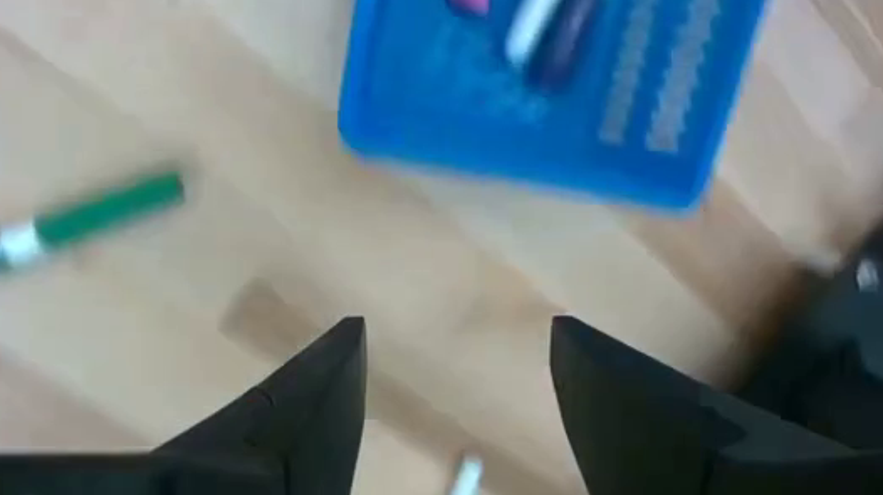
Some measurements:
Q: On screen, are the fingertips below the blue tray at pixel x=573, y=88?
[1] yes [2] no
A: 1
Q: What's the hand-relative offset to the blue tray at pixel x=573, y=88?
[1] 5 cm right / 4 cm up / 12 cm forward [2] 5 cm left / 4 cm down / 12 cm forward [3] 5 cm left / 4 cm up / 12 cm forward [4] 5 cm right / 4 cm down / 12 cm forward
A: 1
